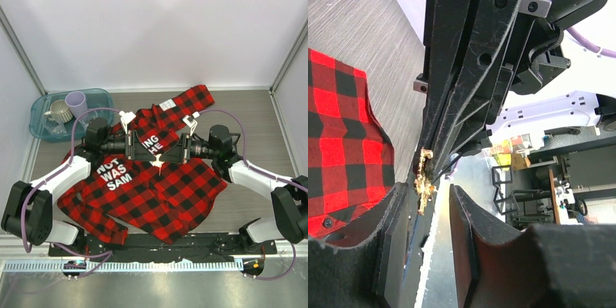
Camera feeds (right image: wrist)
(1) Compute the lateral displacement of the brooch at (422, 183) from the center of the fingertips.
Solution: Left by 0.3 centimetres
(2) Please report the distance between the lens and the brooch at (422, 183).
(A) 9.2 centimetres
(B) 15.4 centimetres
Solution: B
